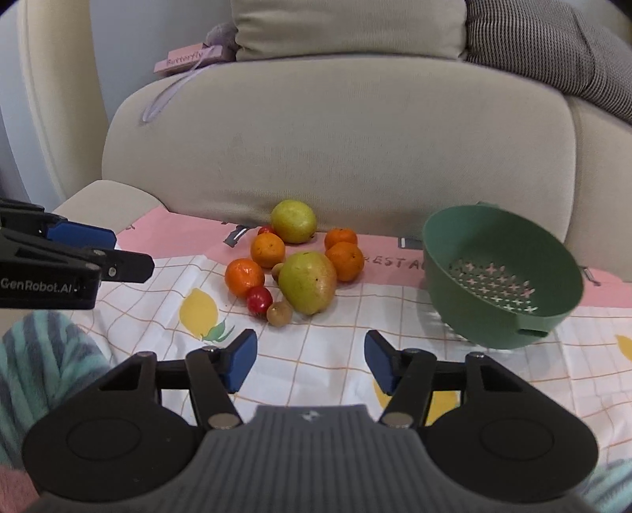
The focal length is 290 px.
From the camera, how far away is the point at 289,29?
0.39m

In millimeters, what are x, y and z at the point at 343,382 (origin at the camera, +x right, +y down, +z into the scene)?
(31, 108, 260)

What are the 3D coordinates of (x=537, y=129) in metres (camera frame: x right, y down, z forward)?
(0.359, -0.217, 0.327)

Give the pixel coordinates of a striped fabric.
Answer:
(35, 362)

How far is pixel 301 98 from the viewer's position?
1.354ft

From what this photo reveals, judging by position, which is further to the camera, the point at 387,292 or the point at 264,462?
the point at 387,292

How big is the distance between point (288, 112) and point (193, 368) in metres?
0.44

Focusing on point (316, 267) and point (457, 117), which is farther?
point (457, 117)

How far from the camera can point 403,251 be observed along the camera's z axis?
0.40 m

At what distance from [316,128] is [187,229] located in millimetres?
278

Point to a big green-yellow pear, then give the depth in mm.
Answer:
(307, 281), 308 mm

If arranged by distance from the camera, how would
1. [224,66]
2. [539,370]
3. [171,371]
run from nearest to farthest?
[171,371] → [539,370] → [224,66]

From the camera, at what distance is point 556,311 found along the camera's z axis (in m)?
0.24

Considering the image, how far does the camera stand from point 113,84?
693 mm

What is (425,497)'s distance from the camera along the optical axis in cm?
3.1

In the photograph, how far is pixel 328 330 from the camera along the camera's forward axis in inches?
12.12

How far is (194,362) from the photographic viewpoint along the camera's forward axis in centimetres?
9.0

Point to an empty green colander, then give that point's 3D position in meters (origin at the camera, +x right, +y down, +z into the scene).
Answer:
[502,270], at (0.265, 0.006, 0.348)

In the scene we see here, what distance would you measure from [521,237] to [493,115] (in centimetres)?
19.5

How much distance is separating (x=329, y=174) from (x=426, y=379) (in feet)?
1.30
